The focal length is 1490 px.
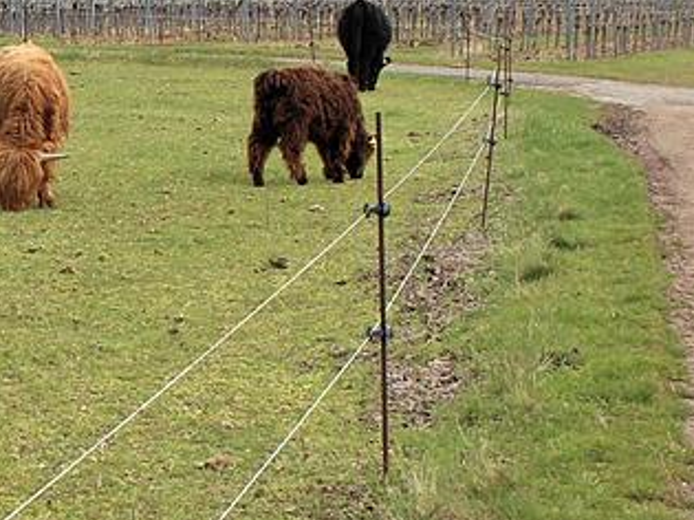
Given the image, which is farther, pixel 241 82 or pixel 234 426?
pixel 241 82

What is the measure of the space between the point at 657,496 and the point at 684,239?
674 centimetres

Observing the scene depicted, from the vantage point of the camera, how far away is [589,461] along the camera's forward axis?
23.3ft

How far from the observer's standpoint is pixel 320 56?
41.4 metres

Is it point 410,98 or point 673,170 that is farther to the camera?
point 410,98

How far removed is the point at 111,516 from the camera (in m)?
6.67

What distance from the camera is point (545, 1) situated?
50.6 metres

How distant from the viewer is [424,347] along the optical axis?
9520mm

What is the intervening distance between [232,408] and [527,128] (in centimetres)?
1358

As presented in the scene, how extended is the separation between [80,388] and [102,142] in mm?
12014

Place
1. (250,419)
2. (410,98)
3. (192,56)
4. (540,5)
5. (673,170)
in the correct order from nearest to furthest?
(250,419) → (673,170) → (410,98) → (192,56) → (540,5)

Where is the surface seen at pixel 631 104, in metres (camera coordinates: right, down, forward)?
(5.07, -2.77, 26.32)

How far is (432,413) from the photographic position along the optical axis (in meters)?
8.16

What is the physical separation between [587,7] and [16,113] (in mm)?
32063

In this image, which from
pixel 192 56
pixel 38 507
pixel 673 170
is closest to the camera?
pixel 38 507

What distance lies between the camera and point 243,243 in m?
13.1

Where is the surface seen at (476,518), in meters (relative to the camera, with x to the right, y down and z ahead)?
(0.56, 1.10, 6.40)

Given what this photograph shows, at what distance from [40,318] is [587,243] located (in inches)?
189

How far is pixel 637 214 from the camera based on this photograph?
14106mm

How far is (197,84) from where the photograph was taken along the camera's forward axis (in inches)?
1169

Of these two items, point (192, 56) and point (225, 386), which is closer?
point (225, 386)

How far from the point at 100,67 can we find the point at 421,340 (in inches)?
1022

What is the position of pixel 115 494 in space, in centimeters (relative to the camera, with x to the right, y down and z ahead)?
(-105, 107, 693)
